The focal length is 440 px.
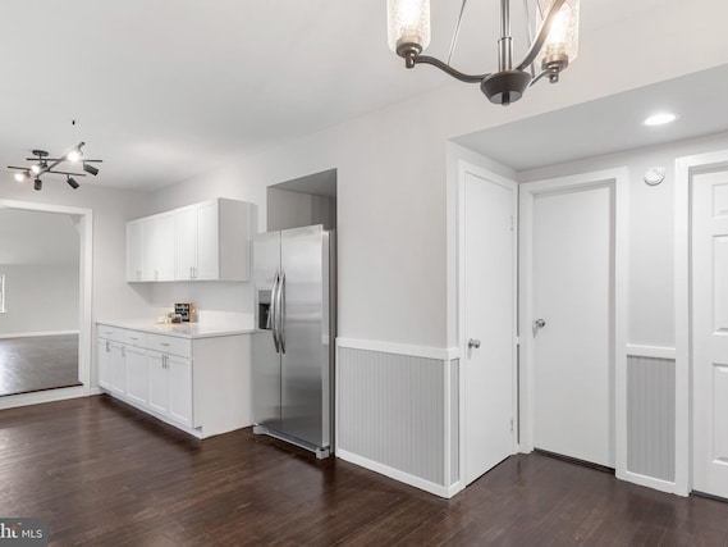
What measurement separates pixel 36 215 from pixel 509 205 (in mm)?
9238

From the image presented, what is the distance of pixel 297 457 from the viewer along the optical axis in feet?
11.5

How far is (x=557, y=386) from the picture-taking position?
3.46 m

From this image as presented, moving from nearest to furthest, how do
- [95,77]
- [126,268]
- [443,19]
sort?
1. [443,19]
2. [95,77]
3. [126,268]

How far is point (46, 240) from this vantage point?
9942 millimetres

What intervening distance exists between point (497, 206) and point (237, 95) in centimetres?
203

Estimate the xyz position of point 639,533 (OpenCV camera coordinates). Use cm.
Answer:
(150, 142, 240)

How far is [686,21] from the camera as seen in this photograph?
1.98 meters

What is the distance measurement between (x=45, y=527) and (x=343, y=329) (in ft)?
7.06

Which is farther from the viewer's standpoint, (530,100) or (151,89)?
(151,89)

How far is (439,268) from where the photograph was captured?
9.50 ft

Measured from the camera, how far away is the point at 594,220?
3.26 meters

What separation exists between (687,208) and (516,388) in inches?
69.5

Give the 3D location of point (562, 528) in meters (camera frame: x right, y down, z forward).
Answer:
(1.11, 1.43, 2.47)

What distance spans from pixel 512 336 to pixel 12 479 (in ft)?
12.4

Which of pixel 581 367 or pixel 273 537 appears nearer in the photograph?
pixel 273 537

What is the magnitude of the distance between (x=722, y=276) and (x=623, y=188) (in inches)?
31.7

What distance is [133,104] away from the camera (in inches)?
125

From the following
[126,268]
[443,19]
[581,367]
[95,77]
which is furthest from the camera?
[126,268]

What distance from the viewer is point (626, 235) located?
305 cm

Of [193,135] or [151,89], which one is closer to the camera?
[151,89]

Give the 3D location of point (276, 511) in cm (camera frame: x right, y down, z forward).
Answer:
(-52, 144, 268)

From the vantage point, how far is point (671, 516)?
101 inches
